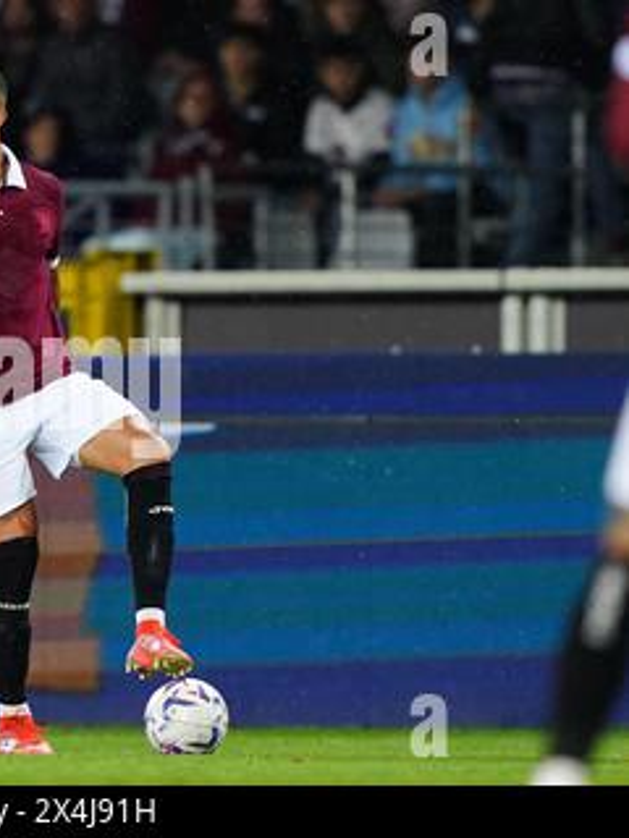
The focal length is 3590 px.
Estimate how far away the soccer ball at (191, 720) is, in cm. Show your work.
Opposite edges: (143, 715), (229, 715)
Real span ≈ 24.9 cm
Apparent span = 229 - 143 = 86 px
Distance from the camera = focal length × real span / apparent span = 3590 × 24.9 / 86 = 1039.4 cm
